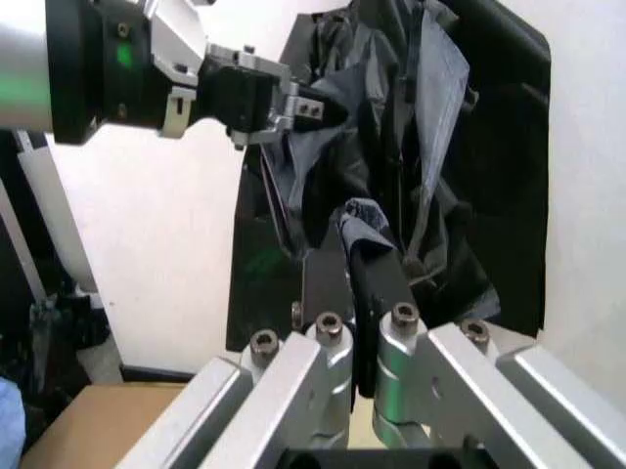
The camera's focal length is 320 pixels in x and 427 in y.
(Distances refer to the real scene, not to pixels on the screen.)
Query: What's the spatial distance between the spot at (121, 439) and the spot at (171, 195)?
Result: Roughly 378 millimeters
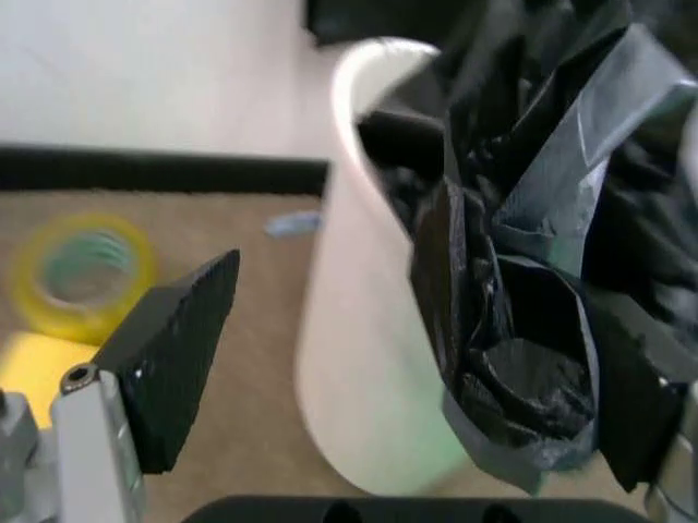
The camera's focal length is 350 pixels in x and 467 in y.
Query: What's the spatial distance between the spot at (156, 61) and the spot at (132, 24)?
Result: Roughly 36 millimeters
